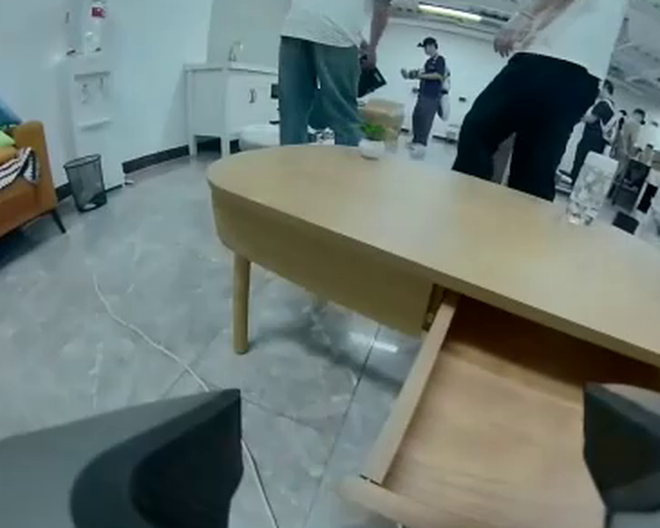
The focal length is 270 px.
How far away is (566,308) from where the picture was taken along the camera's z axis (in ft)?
0.614

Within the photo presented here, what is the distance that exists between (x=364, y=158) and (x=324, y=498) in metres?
0.726

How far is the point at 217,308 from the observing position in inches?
33.54

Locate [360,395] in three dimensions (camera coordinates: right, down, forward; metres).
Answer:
(0.059, 0.308, 0.609)

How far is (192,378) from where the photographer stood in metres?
0.643

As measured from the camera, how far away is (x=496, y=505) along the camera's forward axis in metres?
0.159

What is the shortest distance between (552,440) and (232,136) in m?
2.706

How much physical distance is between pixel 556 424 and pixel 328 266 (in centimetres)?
33.6

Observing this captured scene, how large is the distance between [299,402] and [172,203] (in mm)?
1398

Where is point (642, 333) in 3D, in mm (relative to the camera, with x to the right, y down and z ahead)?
(294, 74, 147)

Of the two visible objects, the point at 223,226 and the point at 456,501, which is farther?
the point at 223,226

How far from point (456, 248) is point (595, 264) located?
22.3 cm

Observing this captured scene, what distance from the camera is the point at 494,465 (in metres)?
0.186

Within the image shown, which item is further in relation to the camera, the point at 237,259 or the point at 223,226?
the point at 237,259

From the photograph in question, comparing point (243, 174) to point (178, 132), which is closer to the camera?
point (243, 174)

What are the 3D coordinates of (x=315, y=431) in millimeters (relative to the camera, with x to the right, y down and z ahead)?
(-47, 349, 540)

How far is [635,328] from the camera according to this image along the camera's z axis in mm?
154

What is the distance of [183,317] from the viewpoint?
0.813 m

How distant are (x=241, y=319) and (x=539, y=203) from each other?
74.6cm

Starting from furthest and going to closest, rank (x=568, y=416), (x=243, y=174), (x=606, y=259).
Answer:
(x=243, y=174) > (x=606, y=259) > (x=568, y=416)

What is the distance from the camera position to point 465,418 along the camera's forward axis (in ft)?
0.745

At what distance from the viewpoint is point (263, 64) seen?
304.1cm

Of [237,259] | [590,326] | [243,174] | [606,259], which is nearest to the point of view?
[590,326]
